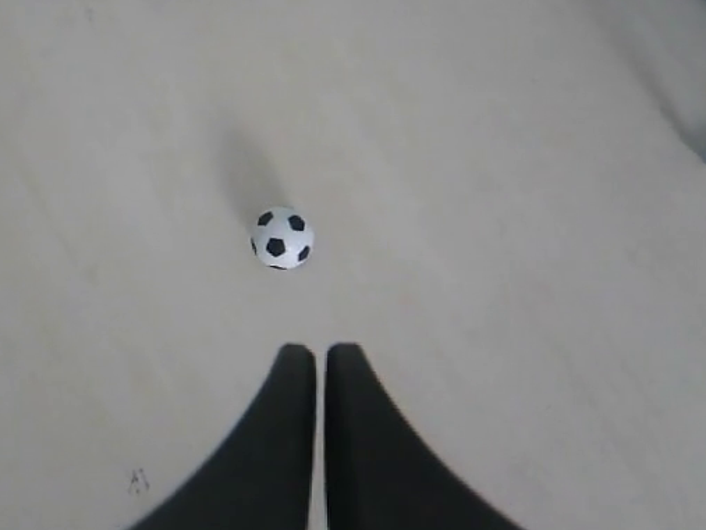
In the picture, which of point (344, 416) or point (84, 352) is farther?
point (84, 352)

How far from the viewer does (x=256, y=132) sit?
16.60 inches

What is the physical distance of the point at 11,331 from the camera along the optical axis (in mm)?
380

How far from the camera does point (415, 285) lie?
0.40 meters

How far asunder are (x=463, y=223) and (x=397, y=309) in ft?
0.22

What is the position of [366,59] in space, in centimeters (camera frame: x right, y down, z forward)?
(0.9, -13.5, 44.1)

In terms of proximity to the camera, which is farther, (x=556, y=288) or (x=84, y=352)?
(x=556, y=288)

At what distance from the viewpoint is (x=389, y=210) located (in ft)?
1.36

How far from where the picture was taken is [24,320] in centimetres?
38.2

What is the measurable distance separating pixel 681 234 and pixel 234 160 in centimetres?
27.4

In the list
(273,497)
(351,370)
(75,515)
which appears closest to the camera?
(273,497)

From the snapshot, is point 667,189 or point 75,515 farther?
point 667,189

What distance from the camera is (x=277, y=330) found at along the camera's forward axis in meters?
0.39

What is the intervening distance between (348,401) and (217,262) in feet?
1.03

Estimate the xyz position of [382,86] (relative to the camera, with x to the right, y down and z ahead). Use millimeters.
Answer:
(19, -115, 436)

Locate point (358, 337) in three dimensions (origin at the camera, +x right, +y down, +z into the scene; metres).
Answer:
(0.003, 0.041, 0.393)

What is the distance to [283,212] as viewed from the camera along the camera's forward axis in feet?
1.24

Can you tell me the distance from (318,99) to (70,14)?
0.17 m

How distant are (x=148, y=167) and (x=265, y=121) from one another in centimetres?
7.7

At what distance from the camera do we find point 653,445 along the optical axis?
1.277 ft

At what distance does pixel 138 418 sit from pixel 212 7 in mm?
263

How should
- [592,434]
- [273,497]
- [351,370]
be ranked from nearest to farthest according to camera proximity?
[273,497] → [351,370] → [592,434]

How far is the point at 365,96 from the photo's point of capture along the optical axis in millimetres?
434
